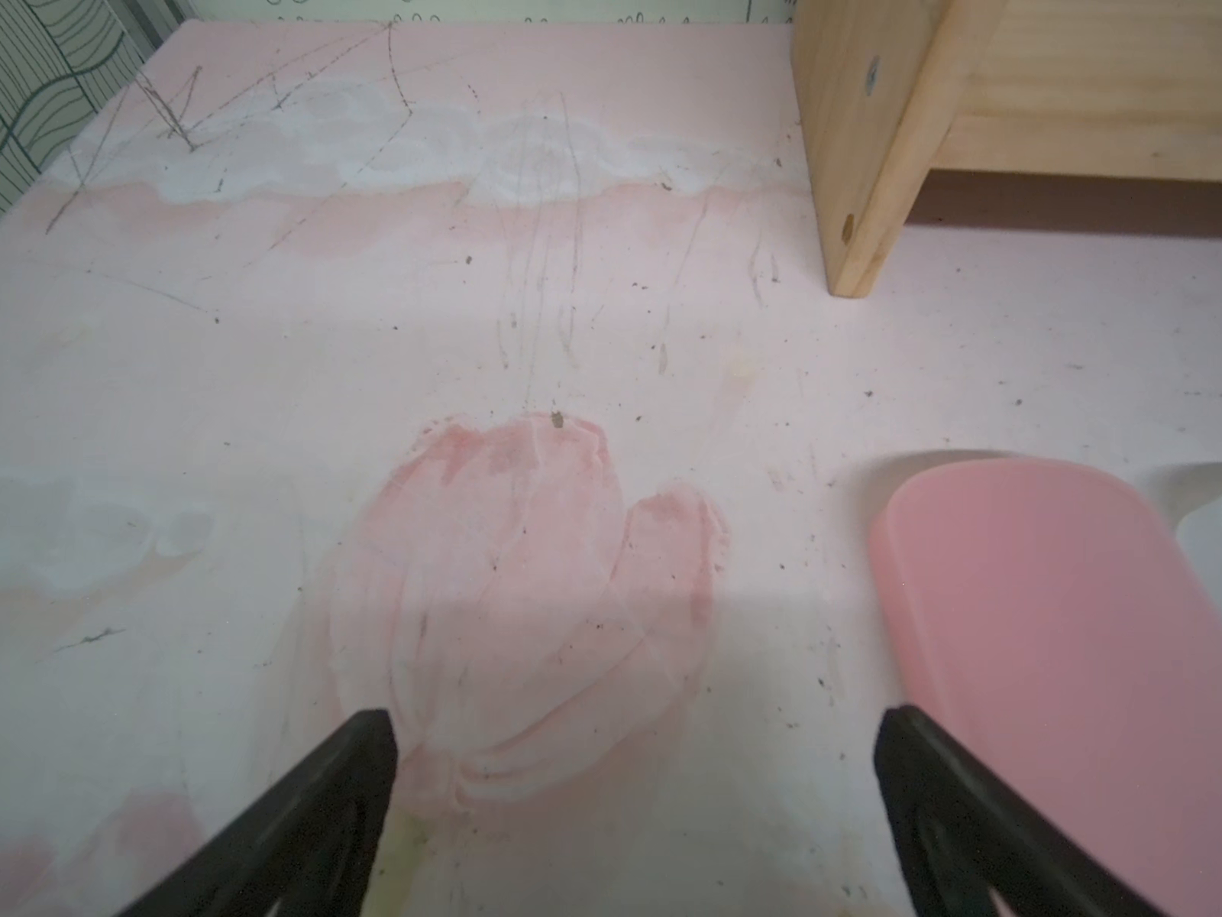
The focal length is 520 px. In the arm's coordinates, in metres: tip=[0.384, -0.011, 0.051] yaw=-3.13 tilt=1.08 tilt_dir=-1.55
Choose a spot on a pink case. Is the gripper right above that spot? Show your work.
Pink case: at (1070, 657)
Where the gripper would land: (641, 759)
Error right in the picture ≈ 0.112 m
Error up in the picture ≈ 0.020 m
Picture right, in the arm's axes = (cos(yaw), sin(yaw)) = (cos(-3.13), sin(-3.13)) = (-1.000, -0.012)
Picture up, in the arm's axes = (-sin(yaw), cos(yaw)) = (0.012, -1.000)
Move = error right · picture right + error up · picture up = 0.112 · (-1.000, -0.012) + 0.020 · (0.012, -1.000) = (-0.112, -0.021) m
Target = tip + move = (0.384, -0.011) + (-0.112, -0.021) = (0.272, -0.032) m
Length of the move = √((-0.112)² + (-0.021)²) = 0.114 m
Lined up (within 0.02 m)? 0.114 ≥ 0.02, so no
